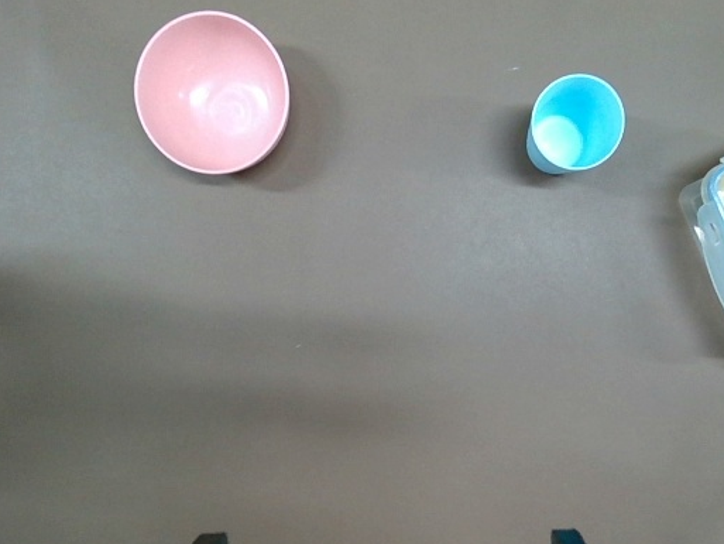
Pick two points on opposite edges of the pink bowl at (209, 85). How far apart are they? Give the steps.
Actual span: about 13.3 cm
Opposite edges: (134, 92), (288, 92)
Span in pixels = 288 - 134 = 154 px
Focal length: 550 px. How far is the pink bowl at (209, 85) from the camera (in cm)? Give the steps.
Depth = focal length * actual span / span in pixels = 550 * 13.3 / 154 = 47.5 cm
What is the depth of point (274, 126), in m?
0.495
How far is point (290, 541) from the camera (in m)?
0.581
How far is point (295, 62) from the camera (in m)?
0.518
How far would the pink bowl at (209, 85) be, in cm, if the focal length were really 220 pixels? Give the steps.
Depth = focal length * actual span / span in pixels = 220 * 13.3 / 154 = 19.0 cm
